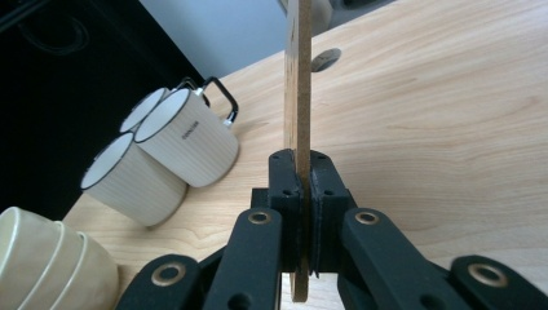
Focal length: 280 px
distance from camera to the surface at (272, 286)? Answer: about 2.0 inches
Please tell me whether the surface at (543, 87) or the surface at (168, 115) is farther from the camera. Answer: the surface at (168, 115)
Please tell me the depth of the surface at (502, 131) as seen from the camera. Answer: about 7.4 inches
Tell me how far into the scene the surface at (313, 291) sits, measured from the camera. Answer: about 7.5 inches
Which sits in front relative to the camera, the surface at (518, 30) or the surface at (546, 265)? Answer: the surface at (546, 265)
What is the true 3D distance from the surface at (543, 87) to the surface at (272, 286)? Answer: about 9.6 inches
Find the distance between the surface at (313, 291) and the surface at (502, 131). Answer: about 6.6 inches
